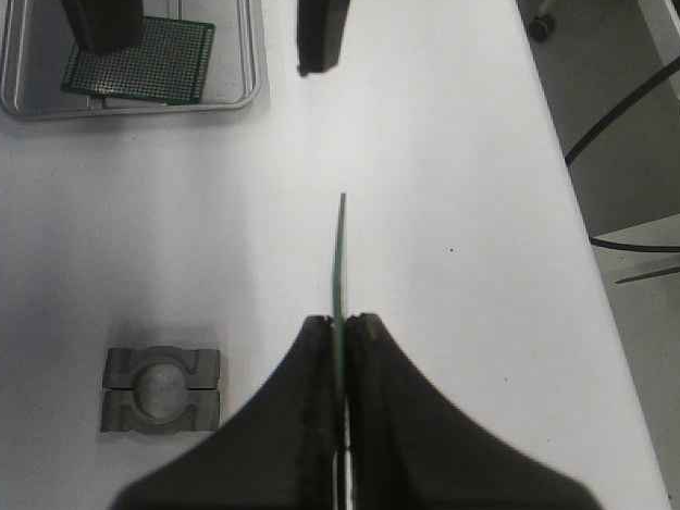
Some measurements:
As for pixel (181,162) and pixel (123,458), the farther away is pixel (181,162).
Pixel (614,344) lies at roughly 28.8cm from the camera.
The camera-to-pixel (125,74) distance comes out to 31.1cm.
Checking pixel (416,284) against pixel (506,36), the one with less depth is pixel (416,284).
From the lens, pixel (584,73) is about 122.9cm away.
